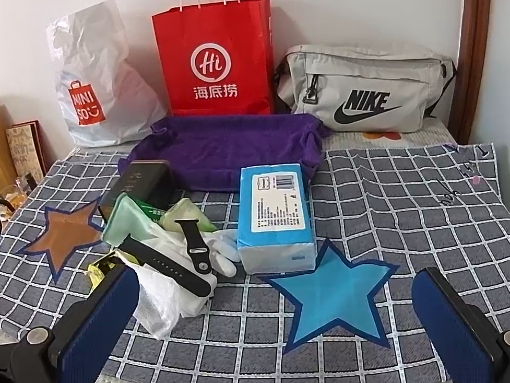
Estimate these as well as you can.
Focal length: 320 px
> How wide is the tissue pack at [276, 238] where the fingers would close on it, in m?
0.088 m.
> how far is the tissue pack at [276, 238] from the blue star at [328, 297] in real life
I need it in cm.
9.3 cm.
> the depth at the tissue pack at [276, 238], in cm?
36.6 cm.
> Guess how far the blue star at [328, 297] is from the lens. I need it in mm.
354 mm.
